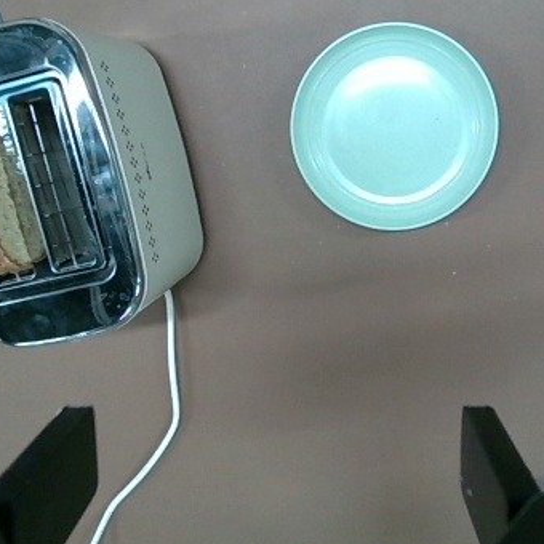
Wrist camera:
Measured left/right from the fingertips, the toaster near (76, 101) sits 17 cm to the left.
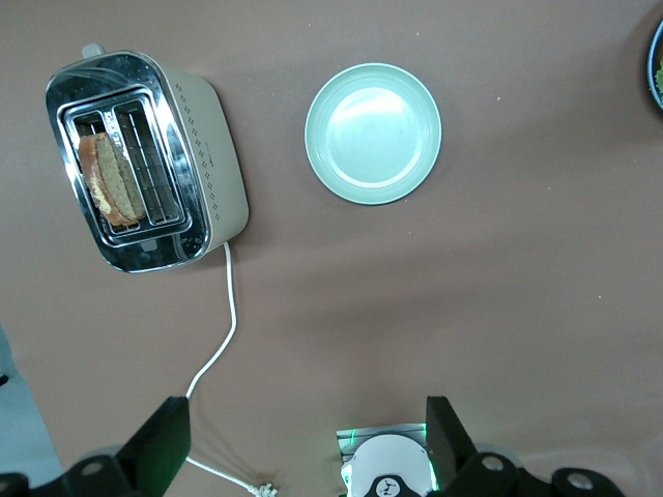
Measured left/right from the fingertips, the toaster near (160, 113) sits 19 cm to the left.
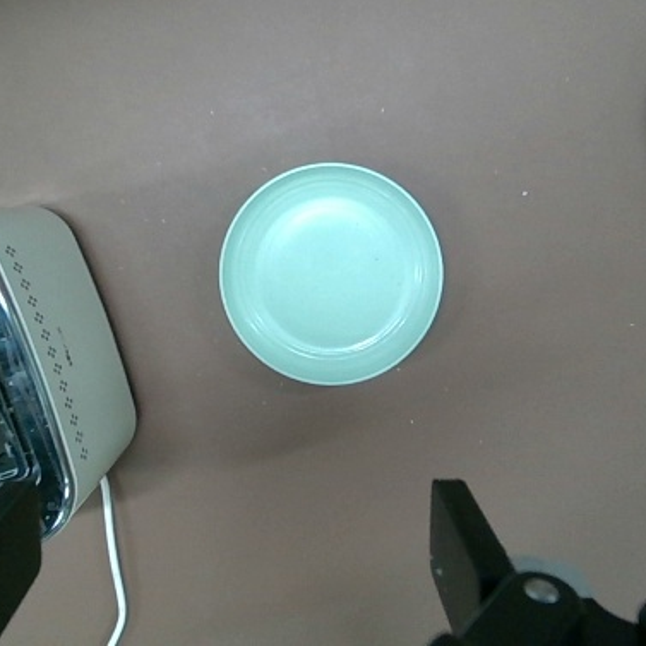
Measured left/right from the fingertips, the pale mint-green plate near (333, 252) sits 6 cm to the right.
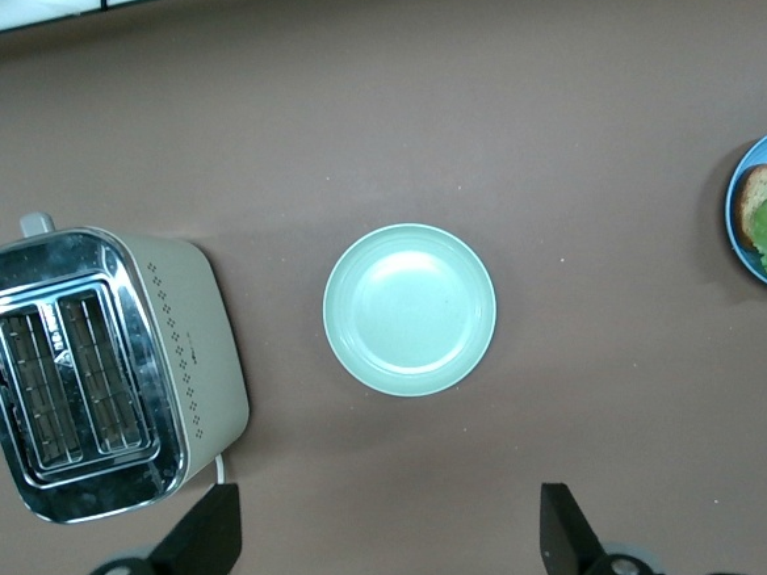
Measured left/right from the fingertips, the toaster sits 25 cm to the left.
